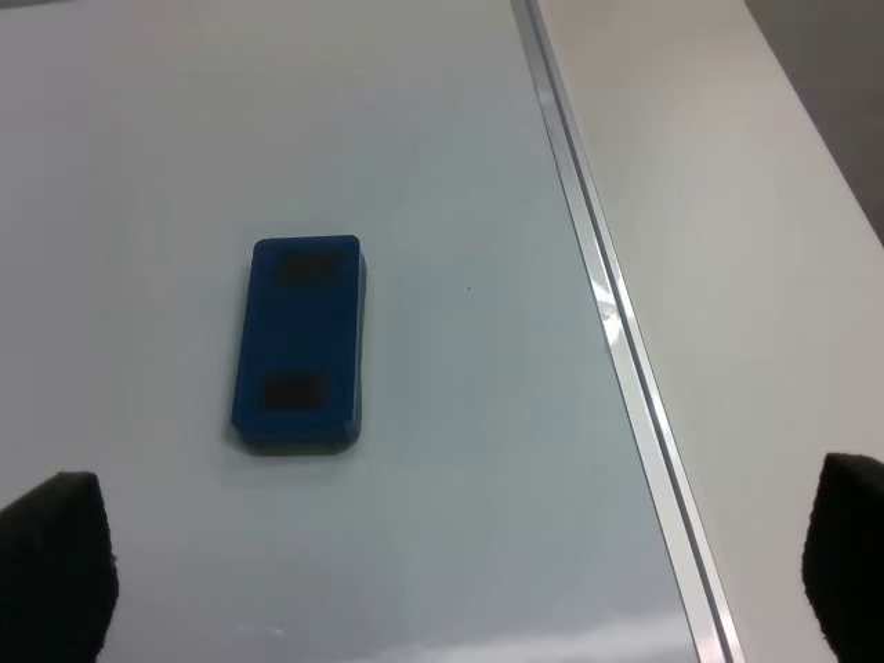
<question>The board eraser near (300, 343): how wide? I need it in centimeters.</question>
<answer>about 5.7 centimeters</answer>
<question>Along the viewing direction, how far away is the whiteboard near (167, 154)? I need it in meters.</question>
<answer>about 0.508 meters</answer>
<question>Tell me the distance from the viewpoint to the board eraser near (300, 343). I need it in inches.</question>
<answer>about 15.6 inches</answer>
